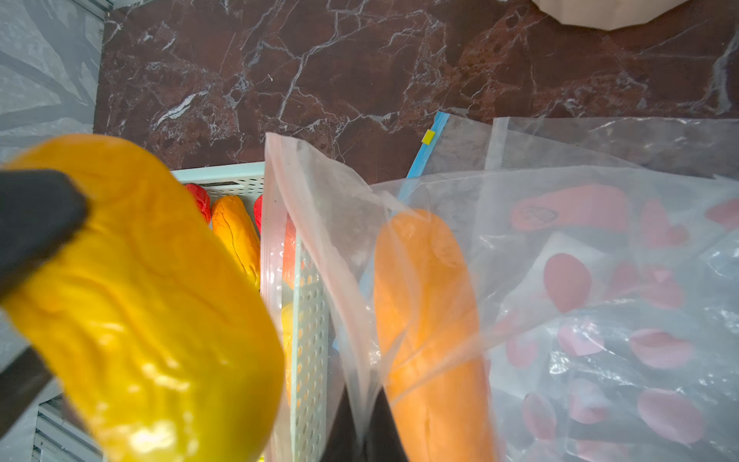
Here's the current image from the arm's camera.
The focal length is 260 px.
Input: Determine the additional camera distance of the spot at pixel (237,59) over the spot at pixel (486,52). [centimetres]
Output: 11.0 centimeters.
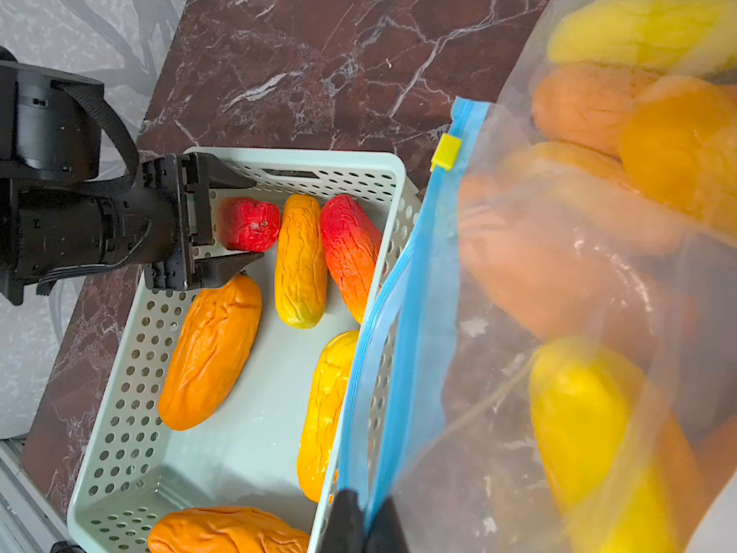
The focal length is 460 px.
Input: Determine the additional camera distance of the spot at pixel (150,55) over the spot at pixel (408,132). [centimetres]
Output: 27.6 centimeters.
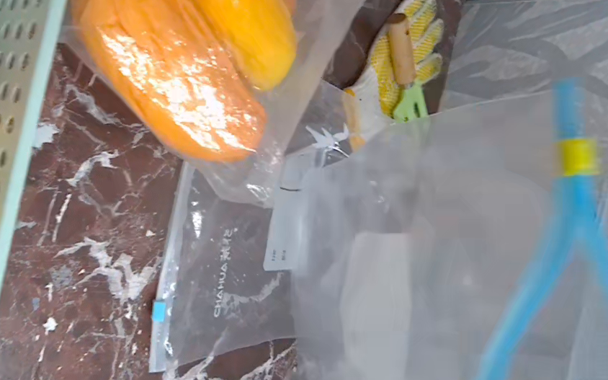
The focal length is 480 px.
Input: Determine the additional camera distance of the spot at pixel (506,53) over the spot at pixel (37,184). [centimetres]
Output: 51.3 centimeters.
